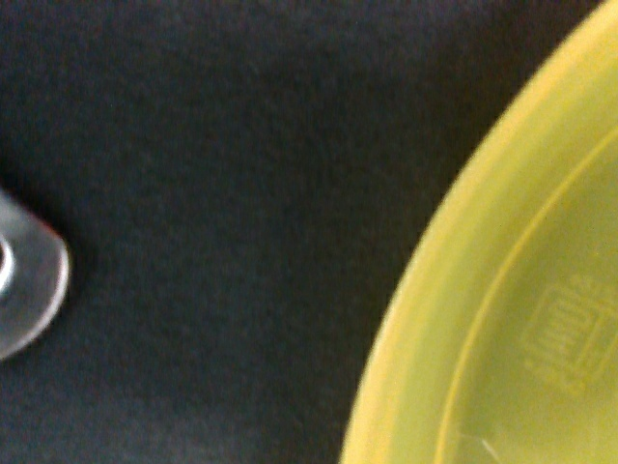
Checking: how far is the point at <131, 58> from my camera right now?
8 centimetres
Camera distance of the point at <425, 247>?
6 centimetres
Tell me the distance from the camera to the point at <420, 239>.
8 centimetres
Is the camera more than 4 centimetres away from the point at <399, 221>? (yes/no)
yes
How far back from the lens is the point at <195, 191>?
8 centimetres
